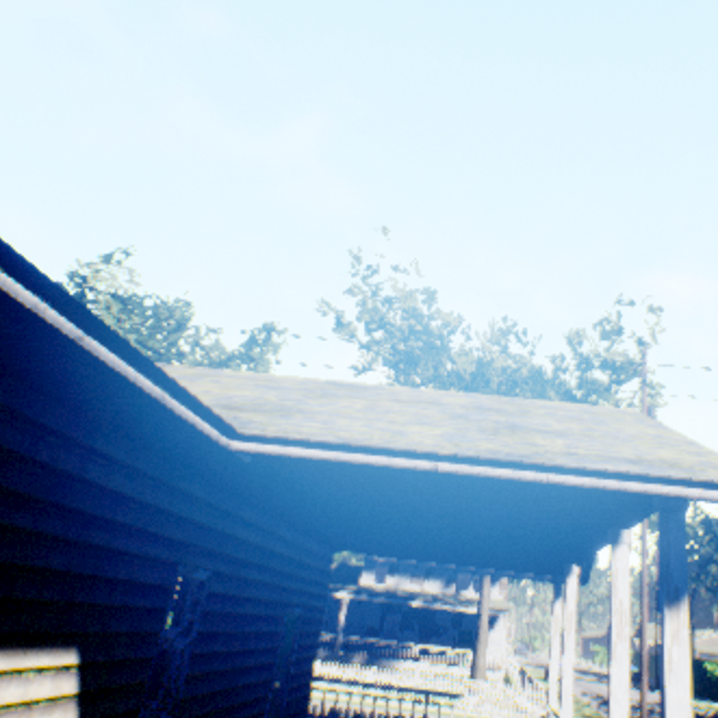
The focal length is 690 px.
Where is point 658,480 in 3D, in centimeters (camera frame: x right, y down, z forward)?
(234, 95, 518)

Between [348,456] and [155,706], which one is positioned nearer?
[348,456]

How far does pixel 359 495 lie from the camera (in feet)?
27.0

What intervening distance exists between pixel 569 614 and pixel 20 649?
30.4ft

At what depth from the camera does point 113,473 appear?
6770mm

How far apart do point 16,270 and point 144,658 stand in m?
5.75

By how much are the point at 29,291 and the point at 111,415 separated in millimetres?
2755

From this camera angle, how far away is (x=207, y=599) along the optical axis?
926 cm

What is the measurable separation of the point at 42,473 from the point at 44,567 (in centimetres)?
76

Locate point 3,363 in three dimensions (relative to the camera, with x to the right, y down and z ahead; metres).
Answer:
(-2.25, 0.01, 4.98)

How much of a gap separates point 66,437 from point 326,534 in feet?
25.1

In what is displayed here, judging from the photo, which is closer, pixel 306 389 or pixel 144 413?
pixel 144 413

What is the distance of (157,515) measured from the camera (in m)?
7.68

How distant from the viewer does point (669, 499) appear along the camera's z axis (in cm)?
561

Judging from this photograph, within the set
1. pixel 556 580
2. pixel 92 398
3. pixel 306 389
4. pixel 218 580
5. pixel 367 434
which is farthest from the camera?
pixel 556 580

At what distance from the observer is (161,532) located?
7829 millimetres

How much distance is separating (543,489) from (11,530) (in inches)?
166

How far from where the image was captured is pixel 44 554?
19.6ft

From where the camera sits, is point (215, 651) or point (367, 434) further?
point (215, 651)

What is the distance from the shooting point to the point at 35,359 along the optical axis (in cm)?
476

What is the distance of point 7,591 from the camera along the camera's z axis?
18.4ft

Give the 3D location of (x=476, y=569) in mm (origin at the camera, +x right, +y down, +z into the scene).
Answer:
(2734, 4669, 15731)

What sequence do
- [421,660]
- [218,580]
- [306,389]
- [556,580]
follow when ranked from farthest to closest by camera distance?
1. [421,660]
2. [556,580]
3. [306,389]
4. [218,580]
